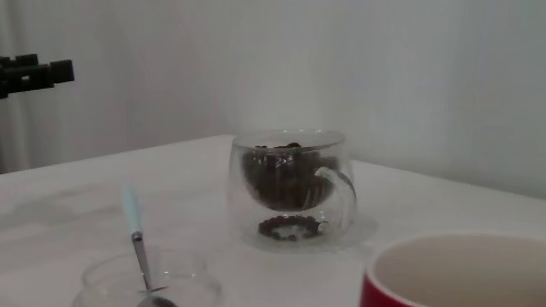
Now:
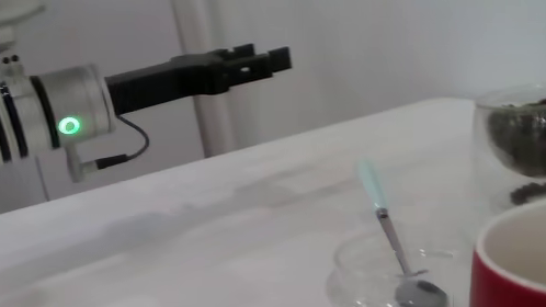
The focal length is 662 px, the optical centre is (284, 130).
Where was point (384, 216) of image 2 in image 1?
[138, 239]
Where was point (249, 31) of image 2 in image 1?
[50, 44]
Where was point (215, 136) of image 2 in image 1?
[8, 152]
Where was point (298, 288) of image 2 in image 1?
[48, 306]
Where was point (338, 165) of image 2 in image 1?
[117, 189]
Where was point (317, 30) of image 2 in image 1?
[121, 55]
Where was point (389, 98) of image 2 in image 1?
[185, 128]
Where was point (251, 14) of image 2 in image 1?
[56, 31]
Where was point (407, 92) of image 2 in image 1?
[201, 124]
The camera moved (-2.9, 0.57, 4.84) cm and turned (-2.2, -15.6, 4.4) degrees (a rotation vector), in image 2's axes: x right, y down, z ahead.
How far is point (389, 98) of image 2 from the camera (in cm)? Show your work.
Match in image 1: (185, 128)
Lens distortion: small
Corrected for the turn = (185, 128) rotated by (2.2, 15.6, -4.4) degrees = (365, 103)
Disparity in x = 365 - 389 = -24 px
Pixels from centre = 365 - 284 = 81 px
Depth = (focal length * move right - pixels from centre * move ahead) / disparity = (662 * (-2.9) - 81 * 4.84) / (-24) = (-1919.8 - 392.04) / (-24) = -2311.84 / (-24) = 96.3 cm
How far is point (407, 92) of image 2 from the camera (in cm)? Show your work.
Match in image 1: (201, 124)
Lens distortion: small
Corrected for the turn = (201, 124) rotated by (2.2, 15.6, -4.4) degrees = (381, 98)
Disparity in x = 381 - 407 = -26 px
Pixels from centre = 381 - 284 = 97 px
Depth = (focal length * move right - pixels from centre * move ahead) / disparity = (662 * (-2.9) - 97 * 4.84) / (-26) = (-1919.8 - 469.48) / (-26) = -2389.28 / (-26) = 91.9 cm
